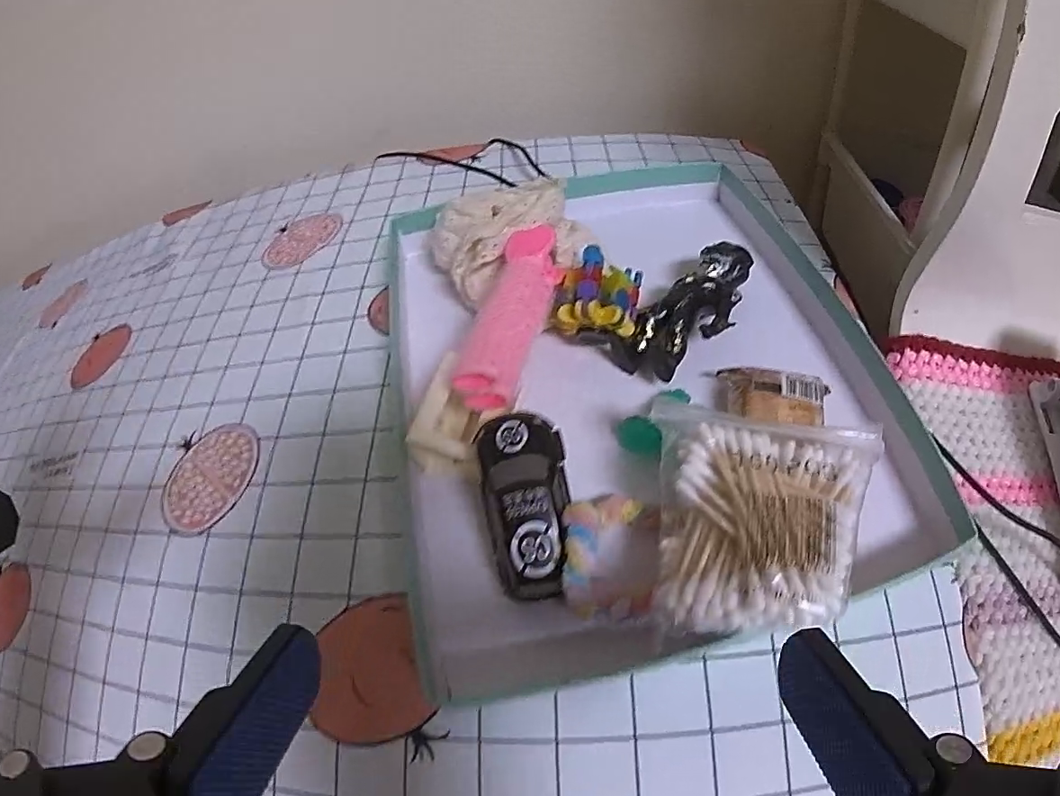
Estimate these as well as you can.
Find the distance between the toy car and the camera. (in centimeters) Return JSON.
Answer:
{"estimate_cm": 20}
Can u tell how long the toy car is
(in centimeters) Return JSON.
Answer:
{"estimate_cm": 7}
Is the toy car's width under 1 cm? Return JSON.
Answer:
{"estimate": false}
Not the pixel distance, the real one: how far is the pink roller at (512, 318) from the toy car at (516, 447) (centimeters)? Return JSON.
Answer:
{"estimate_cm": 6}
